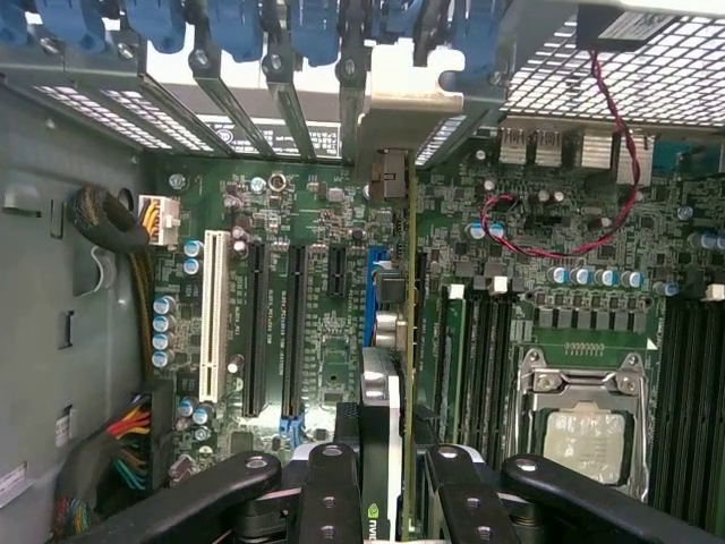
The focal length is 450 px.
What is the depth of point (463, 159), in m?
0.23
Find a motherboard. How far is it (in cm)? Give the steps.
Location: (537, 356)
Edges: (154, 307), (666, 321)
Apparent size = sqrt((666 - 154)**2 + (321 - 307)**2) = 512 px
Physical size ~ 27.2 cm
Depth = focal length * physical size / apparent size = 450 * 27.2 / 512 = 23.9 cm
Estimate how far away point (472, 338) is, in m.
0.24
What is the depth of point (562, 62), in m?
0.14
